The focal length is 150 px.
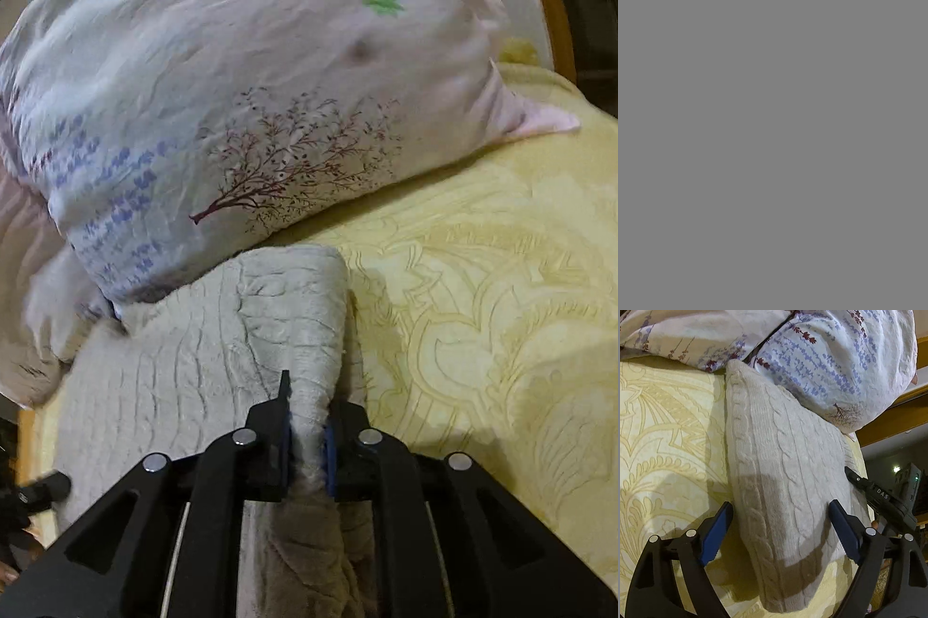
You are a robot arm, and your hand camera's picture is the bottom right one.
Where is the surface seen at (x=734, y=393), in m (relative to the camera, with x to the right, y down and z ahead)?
(-0.038, -0.067, 0.126)

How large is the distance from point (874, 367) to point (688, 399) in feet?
0.873

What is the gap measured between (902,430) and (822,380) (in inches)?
61.42

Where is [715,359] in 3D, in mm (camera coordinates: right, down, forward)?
(-72, -125, 133)

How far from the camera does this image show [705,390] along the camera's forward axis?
138mm

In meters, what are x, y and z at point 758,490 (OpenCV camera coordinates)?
(-0.011, 0.019, 0.102)

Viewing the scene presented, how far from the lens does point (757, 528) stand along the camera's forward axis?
0.096 metres

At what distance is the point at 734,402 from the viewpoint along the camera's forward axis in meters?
0.123

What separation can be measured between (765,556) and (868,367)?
0.273 m

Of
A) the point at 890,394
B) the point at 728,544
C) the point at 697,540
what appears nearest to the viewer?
the point at 697,540

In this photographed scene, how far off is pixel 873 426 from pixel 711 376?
166.4cm

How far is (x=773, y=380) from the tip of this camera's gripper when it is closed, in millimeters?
155

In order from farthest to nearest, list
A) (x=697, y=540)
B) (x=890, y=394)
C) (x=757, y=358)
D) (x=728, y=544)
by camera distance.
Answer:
(x=890, y=394) > (x=757, y=358) > (x=728, y=544) > (x=697, y=540)

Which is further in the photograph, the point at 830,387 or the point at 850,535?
the point at 830,387

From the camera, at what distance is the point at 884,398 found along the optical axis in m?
0.237

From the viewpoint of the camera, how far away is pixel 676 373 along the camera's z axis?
0.113 m

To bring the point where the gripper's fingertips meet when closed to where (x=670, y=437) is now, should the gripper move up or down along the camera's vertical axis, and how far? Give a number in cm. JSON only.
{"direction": "up", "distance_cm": 5.7}

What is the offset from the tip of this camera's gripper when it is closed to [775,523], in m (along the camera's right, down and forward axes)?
(-0.005, 0.006, -0.036)

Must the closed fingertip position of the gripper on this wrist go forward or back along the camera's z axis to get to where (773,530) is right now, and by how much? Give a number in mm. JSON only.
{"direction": "back", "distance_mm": 37}

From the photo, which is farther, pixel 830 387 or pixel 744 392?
pixel 830 387

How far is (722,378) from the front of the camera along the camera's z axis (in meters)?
0.157

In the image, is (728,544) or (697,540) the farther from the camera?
(728,544)

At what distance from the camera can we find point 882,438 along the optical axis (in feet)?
4.080

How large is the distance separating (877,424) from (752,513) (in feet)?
5.552

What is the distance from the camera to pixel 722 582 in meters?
0.090

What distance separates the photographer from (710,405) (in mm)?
138

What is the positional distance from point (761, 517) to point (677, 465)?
0.259ft
